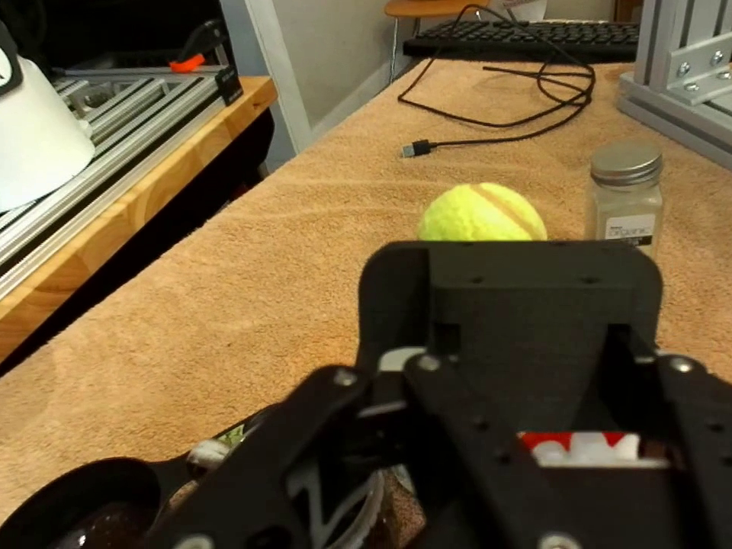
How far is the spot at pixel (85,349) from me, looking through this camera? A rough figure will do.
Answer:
Approximately 46 cm.
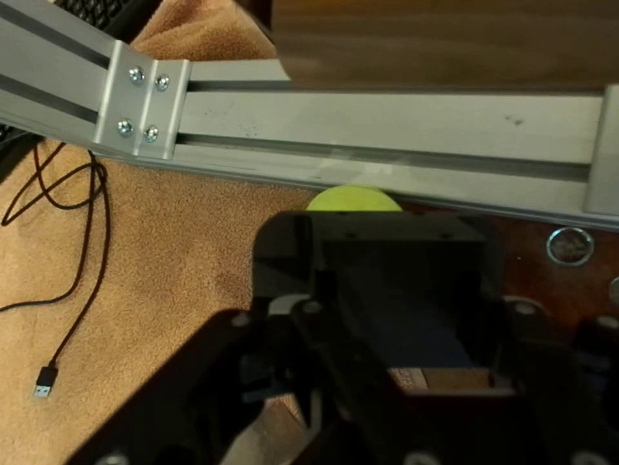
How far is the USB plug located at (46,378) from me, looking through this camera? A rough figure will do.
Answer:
Approximately 45 cm.
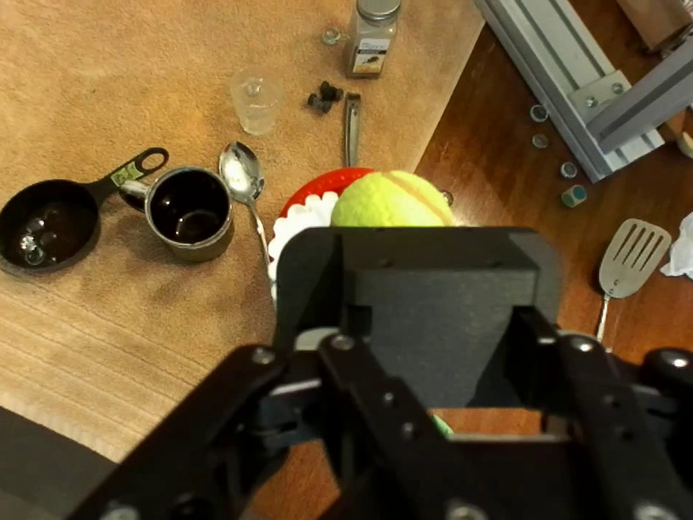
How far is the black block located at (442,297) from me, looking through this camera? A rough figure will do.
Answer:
Approximately 15 cm.
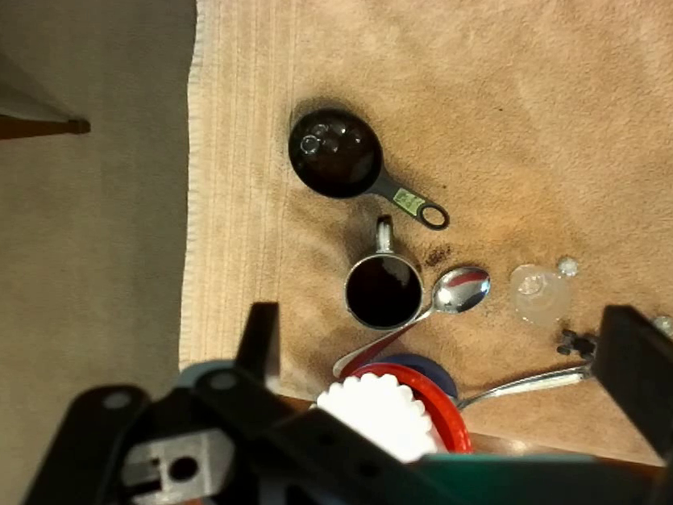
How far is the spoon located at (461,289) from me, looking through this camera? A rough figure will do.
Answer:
Approximately 59 cm.
